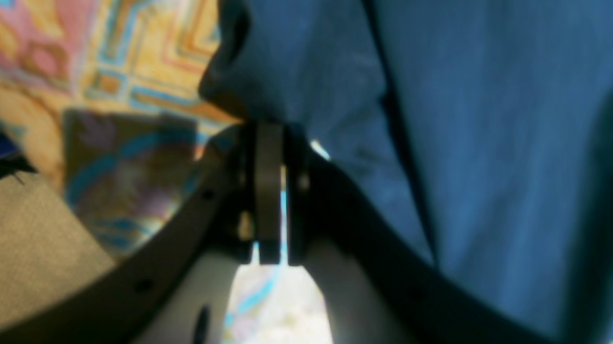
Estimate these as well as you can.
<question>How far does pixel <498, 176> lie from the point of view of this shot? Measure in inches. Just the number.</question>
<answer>6.1</answer>
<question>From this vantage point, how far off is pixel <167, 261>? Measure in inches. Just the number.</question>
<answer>2.4</answer>
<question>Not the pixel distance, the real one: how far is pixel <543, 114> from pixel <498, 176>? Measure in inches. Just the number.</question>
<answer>1.3</answer>
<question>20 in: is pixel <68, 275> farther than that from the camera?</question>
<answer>Yes</answer>
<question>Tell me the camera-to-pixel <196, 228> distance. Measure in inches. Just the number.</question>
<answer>2.8</answer>
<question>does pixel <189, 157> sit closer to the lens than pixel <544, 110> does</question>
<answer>Yes</answer>
